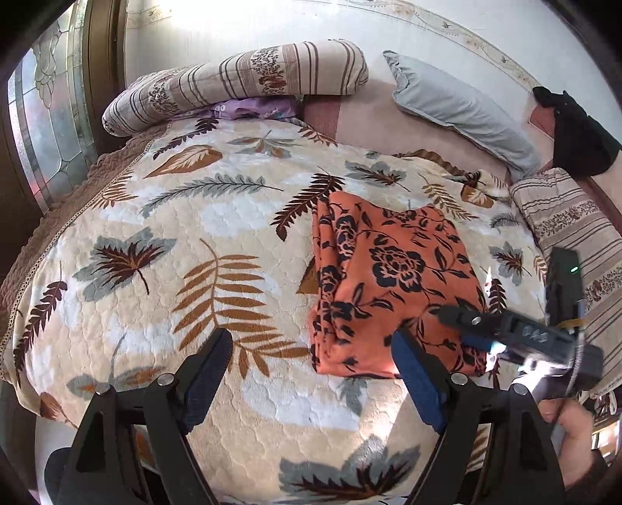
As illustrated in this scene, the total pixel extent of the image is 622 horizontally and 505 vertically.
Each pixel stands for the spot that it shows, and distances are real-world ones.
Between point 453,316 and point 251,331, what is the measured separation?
192mm

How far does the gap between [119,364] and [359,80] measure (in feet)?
2.164

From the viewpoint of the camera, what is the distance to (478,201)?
21.83 inches

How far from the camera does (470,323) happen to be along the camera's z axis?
153 mm

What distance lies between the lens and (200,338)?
21.4 centimetres

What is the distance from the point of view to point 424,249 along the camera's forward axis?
29.2 cm

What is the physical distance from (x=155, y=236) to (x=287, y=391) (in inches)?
10.55

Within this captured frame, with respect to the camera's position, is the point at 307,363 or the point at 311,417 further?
the point at 307,363

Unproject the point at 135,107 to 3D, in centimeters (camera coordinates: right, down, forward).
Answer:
(-46.9, -42.8, 40.2)

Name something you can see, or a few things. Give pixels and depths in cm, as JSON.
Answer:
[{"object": "grey pillow", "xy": [458, 105], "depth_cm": 43.8}, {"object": "striped bolster", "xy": [240, 77], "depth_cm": 39.6}, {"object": "cream blanket", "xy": [155, 241], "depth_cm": 28.1}, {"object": "folded orange floral garment", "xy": [389, 279], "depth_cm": 25.0}]

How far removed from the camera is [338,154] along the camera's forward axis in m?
0.537

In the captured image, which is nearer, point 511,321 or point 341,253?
point 511,321

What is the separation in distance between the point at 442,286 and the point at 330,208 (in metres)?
0.177

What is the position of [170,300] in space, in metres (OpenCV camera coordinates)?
(-0.157, 0.038, 0.235)

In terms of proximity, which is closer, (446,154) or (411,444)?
(411,444)

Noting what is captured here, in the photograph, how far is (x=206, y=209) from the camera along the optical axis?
0.341m

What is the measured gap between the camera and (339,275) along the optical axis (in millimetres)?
246

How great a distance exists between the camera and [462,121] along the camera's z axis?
0.473 m
